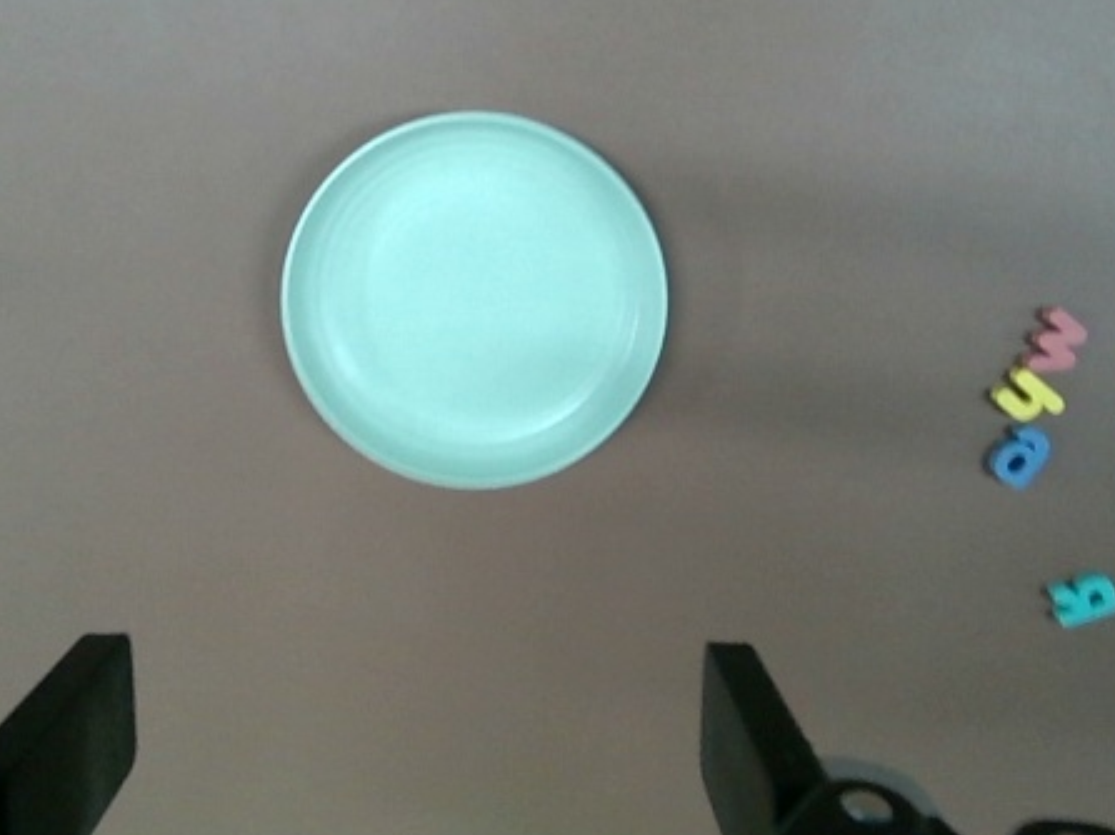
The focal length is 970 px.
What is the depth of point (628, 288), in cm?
51.5
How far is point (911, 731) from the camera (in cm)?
59.5
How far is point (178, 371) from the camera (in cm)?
54.2
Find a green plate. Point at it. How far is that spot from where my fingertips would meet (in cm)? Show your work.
Where the fingertips would meet: at (419, 689), depth ≈ 16.4 cm
Green plate: at (476, 273), depth ≈ 51.9 cm
Ahead = object depth - fingertip depth = 51.9 - 16.4 = 35.5 cm
Right of the fingertips ≈ 0.8 cm
Down from the fingertips ≈ -8.9 cm
Distance = √(ahead² + right² + down²) = √(35.5² + 0.8² + (-8.9)²) = 36.6 cm
